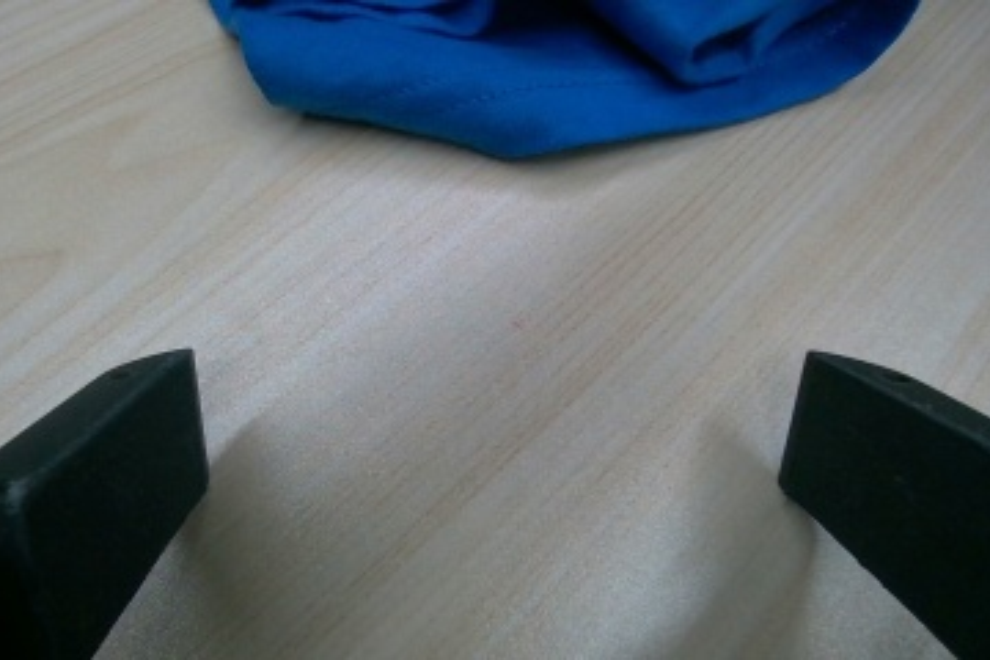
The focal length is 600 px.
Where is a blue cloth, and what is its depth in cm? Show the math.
Position in the image: (518, 78)
Edge pixels: (254, 78), (851, 78)
Apparent span = 851 - 254 = 597 px
True span ≈ 13.0 cm
Distance = focal length · true span / apparent span = 600 · 13.0 / 597 = 13.1 cm
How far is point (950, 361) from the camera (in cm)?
10.7
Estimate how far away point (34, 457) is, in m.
0.06
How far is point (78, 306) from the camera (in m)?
0.11
